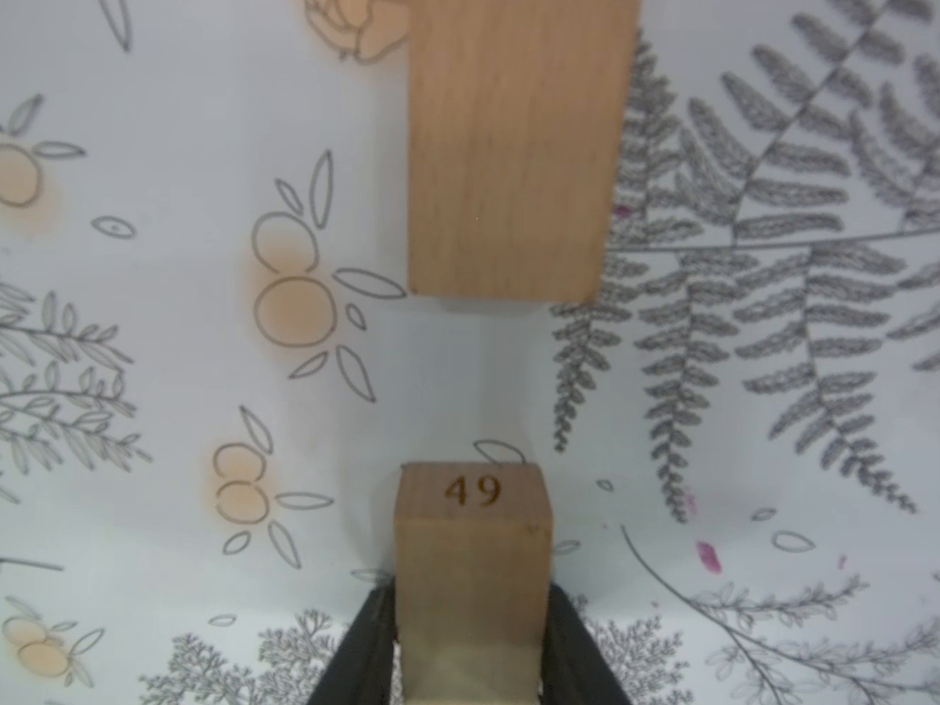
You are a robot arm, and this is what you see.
How far is the plain tan block seen at (472, 538) from the end of the gripper fingers?
Answer:
3.2 centimeters
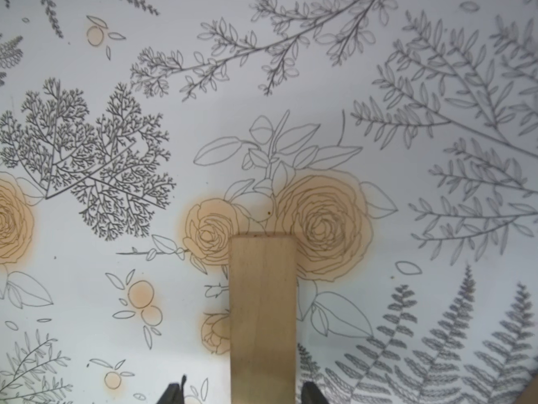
How far is the flat tan block seen at (262, 334) from the end of the gripper fingers?
Answer:
2.1 centimeters
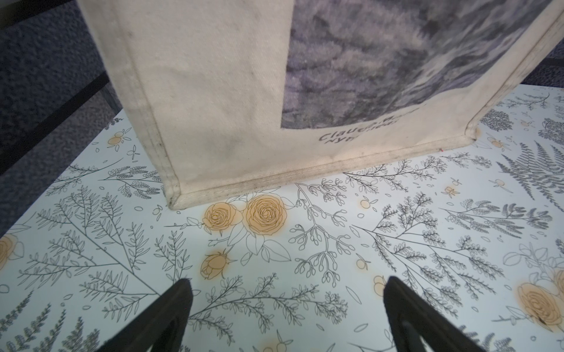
How far is the canvas tote bag seen at (213, 91) from the end of the gripper fingers?
Answer:
10.6 centimeters
